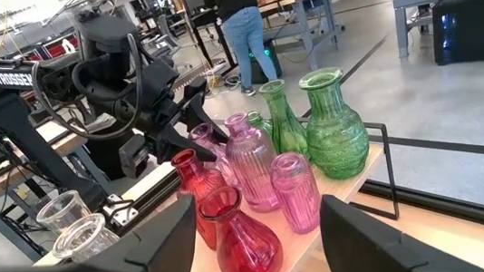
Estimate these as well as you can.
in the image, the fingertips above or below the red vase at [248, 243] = Above.
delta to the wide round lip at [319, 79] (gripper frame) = Right by 3.5 inches / up by 1.0 inches / forward by 9.9 inches.
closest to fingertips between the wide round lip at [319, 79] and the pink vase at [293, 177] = The pink vase.
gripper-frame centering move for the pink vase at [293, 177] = Right by 2.1 inches / down by 2.8 inches.
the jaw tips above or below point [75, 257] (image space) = Above.
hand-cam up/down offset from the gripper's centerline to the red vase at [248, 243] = Down by 4.7 inches.
